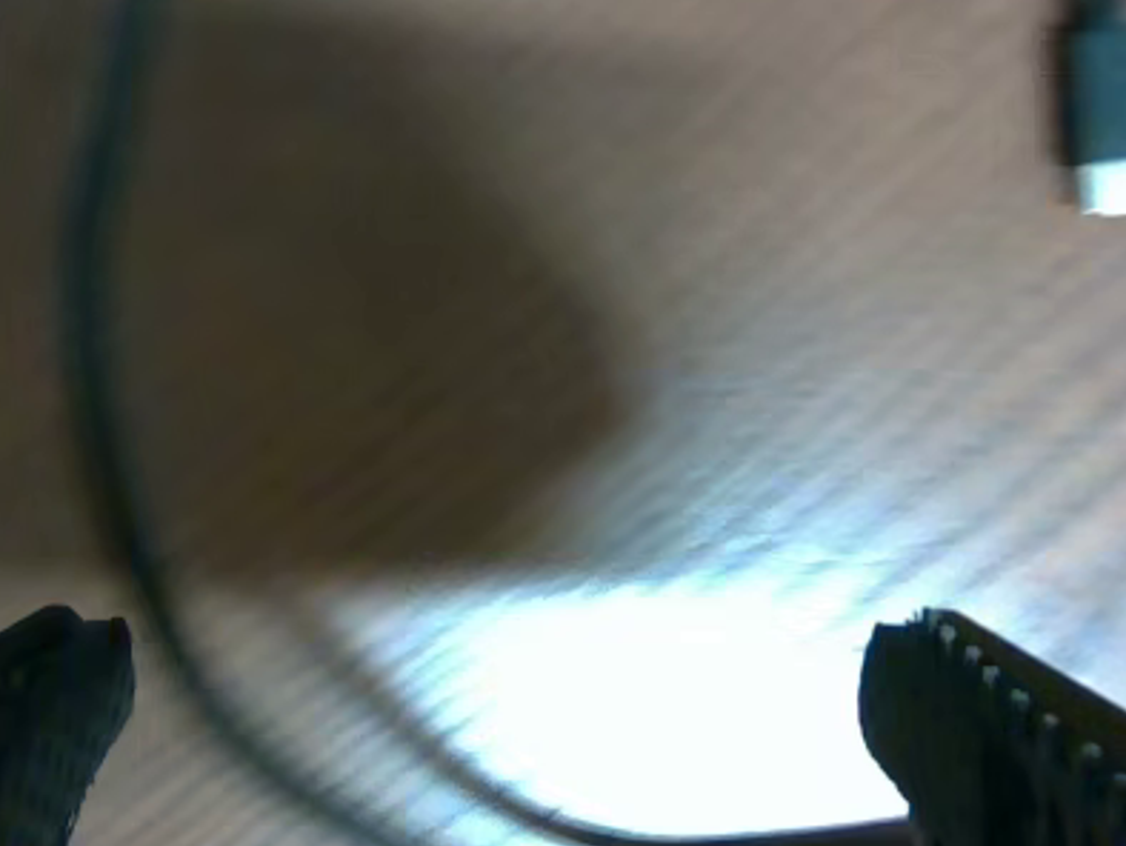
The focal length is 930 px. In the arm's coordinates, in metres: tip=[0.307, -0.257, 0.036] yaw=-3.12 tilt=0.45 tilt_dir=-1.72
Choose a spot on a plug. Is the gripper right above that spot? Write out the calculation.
Plug: at (1115, 107)
Spot straight below the gripper: (472, 558)
Error right in the picture ≈ 0.096 m
Error up in the picture ≈ 0.069 m
Picture right, in the arm's axes = (cos(yaw), sin(yaw)) = (cos(-3.12), sin(-3.12)) = (-1.000, -0.022)
Picture up, in the arm's axes = (-sin(yaw), cos(yaw)) = (0.022, -1.000)
Move = error right × picture right + error up × picture up = 0.096 × (-1.000, -0.022) + 0.069 × (0.022, -1.000) = (-0.094, -0.071) m
Goal = tip + move = (0.307, -0.257) + (-0.094, -0.071) = (0.213, -0.328) m
Length of the move = √((-0.094)² + (-0.071)²) = 0.118 m
Lined up (within 0.02 m)? 0.118 ≥ 0.02, so no
